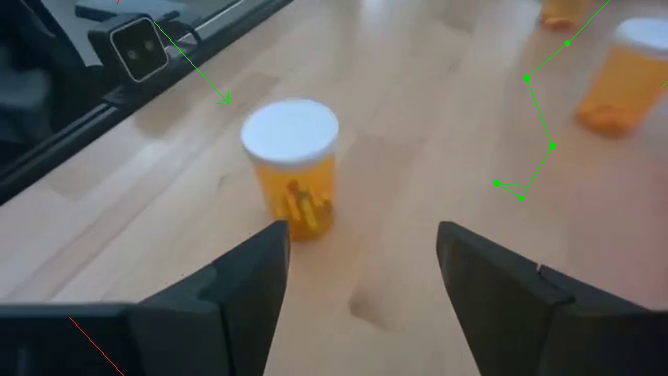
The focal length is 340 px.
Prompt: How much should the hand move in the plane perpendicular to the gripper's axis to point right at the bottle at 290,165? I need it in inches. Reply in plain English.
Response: Lining up the fingers on the bottle at 290,165 means moving them 1.1 in left and 0.5 in up.

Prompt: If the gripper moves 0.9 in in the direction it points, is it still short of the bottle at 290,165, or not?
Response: Yes.

